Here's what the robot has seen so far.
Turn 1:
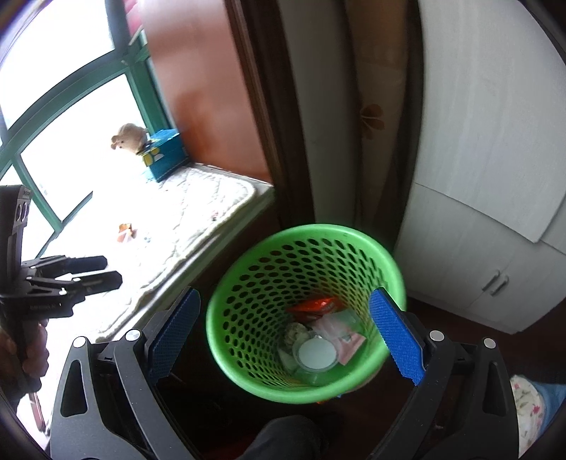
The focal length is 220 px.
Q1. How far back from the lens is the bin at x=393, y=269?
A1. About 253 mm from the camera.

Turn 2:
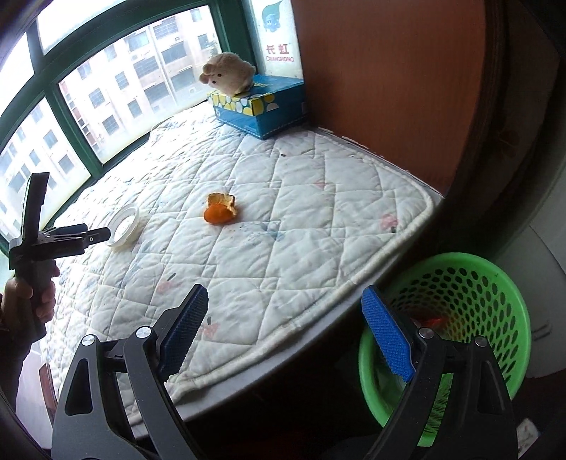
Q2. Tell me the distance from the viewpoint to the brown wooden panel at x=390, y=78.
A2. The depth is 208 mm.

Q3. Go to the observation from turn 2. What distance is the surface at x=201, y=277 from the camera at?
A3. The camera is 239 mm from the surface at x=201, y=277.

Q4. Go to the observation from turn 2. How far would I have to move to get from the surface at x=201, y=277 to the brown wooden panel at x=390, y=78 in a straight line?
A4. 345 mm

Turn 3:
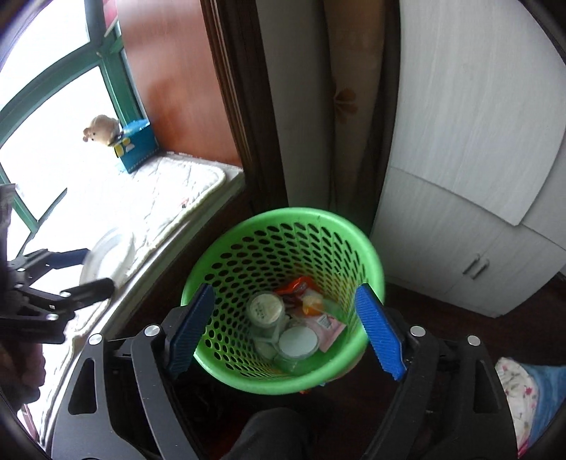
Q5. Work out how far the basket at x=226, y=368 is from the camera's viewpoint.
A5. The camera is 208 mm from the basket at x=226, y=368.

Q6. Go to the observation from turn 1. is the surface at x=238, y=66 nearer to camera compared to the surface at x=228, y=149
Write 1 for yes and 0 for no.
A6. 1

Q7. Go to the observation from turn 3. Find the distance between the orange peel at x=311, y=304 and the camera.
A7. 418 mm.

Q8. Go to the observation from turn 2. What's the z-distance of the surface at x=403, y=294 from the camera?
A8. 276 mm or so.

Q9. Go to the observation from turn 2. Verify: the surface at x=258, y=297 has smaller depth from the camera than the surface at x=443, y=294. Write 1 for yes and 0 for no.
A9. 1

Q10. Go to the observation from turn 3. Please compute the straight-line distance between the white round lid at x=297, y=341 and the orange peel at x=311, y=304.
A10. Somewhere around 81 mm.

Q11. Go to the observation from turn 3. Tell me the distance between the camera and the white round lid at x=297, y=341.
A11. That's 379 mm.

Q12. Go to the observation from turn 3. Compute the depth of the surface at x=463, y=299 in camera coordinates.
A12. 561 mm from the camera.

